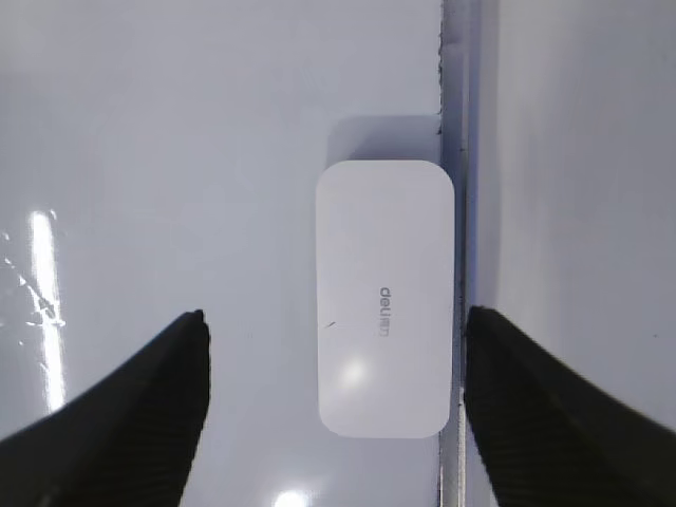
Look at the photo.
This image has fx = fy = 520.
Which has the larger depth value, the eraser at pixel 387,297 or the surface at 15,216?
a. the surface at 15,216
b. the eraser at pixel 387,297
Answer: a
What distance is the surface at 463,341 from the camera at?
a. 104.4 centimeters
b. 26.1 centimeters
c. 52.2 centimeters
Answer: b
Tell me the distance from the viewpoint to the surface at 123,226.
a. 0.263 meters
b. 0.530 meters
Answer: a
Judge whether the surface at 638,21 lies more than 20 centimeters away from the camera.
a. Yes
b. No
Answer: a
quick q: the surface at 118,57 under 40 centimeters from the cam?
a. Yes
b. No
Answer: a
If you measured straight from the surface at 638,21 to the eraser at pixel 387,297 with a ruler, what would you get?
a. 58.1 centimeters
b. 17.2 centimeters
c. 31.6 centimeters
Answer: b
